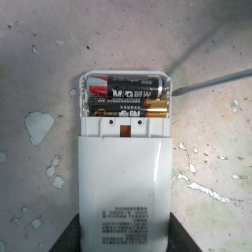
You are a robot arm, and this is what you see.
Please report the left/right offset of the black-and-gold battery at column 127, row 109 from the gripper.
My estimate is 0.003m to the right.
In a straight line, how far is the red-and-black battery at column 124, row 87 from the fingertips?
Around 0.079m, I'd say.
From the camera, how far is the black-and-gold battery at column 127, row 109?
0.084m.
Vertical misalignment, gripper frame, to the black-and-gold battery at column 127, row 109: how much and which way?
A correction of 0.064m up.
